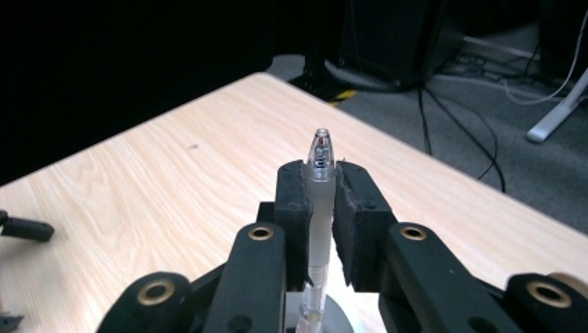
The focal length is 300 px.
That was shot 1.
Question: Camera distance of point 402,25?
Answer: Around 144.8 centimetres.

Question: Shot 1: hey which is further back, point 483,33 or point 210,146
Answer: Point 483,33.

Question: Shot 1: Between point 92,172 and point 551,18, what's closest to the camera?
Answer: Point 92,172.

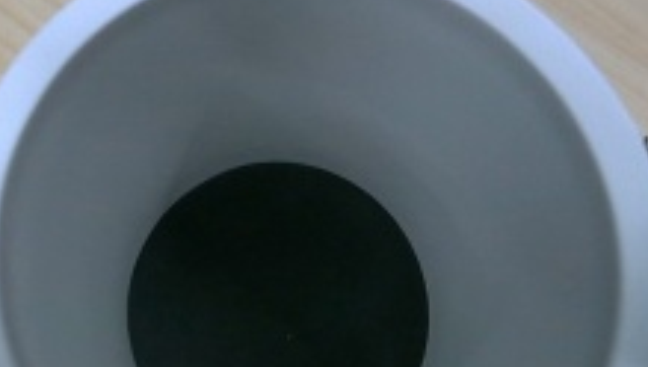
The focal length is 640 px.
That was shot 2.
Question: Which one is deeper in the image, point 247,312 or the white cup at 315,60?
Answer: Point 247,312.

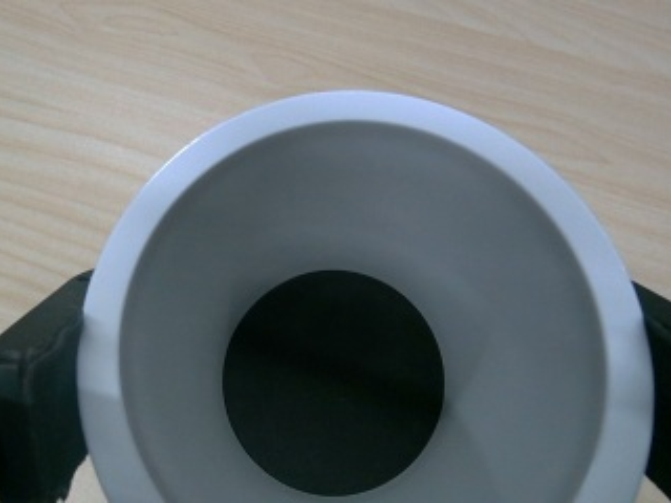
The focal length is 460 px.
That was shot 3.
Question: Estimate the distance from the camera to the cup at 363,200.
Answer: Around 9.9 centimetres.

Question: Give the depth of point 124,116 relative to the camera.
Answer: Around 19.3 centimetres.

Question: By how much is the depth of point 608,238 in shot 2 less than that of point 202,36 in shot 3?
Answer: 13.3 centimetres.

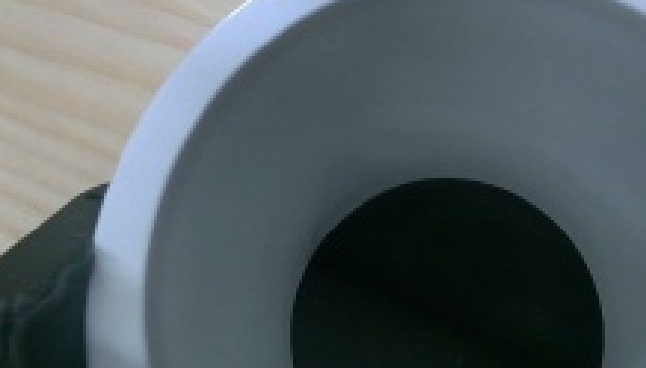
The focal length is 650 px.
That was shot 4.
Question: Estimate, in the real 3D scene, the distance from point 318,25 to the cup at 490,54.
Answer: Around 2.6 centimetres.

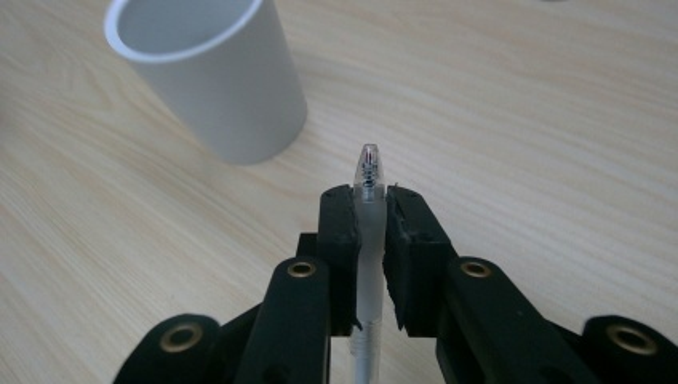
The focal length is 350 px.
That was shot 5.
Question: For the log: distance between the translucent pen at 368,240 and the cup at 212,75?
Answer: Around 12.3 centimetres.

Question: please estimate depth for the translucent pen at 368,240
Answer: Around 9.4 centimetres.

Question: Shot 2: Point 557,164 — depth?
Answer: Around 8.3 centimetres.

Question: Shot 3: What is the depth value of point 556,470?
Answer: Around 7.4 centimetres.

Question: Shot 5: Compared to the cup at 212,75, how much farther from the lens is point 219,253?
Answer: Around 4.5 centimetres.

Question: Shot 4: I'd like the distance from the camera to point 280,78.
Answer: Around 8.4 centimetres.

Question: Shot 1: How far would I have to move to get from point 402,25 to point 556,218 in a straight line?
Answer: Around 103.3 centimetres.

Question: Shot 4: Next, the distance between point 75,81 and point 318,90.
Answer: Around 12.5 centimetres.

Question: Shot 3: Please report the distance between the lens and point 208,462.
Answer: Around 8.9 centimetres.

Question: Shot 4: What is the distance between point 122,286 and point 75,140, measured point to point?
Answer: Around 12.5 centimetres.

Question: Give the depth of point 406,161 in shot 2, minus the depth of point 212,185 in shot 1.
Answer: -26.9 centimetres.

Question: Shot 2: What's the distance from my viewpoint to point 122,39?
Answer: Around 9.1 centimetres.

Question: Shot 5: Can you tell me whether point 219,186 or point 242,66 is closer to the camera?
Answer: Point 242,66.

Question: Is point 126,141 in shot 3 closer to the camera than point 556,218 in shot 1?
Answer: Yep.

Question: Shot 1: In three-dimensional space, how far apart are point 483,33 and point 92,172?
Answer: Around 221.4 centimetres.

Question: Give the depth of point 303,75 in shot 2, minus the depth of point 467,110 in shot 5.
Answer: -12.9 centimetres.

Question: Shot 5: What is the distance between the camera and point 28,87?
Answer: Around 31.5 centimetres.

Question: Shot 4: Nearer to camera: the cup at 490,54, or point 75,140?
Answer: The cup at 490,54.

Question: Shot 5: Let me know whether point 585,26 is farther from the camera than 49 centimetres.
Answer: Nope.

